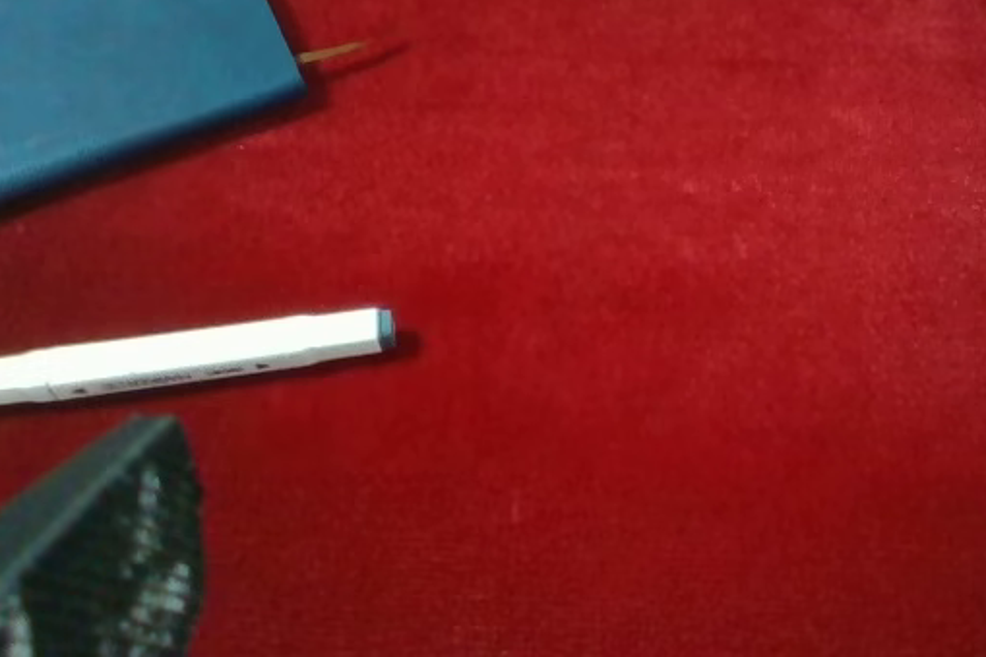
Input: Checking: how far is the notebook from my camera right now?
Output: Roughly 50.5 centimeters.
Input: Does the pen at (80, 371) appear on the right-hand side relative to the gripper? Yes or no?
Output: No.
Input: The gripper needs to line up with the notebook; what side-to-side move does that take?
Output: Left by 20.4 centimeters.
Input: How much more forward travel do the fingers need to be level with the pen?
Output: Roughly 25.0 centimeters.
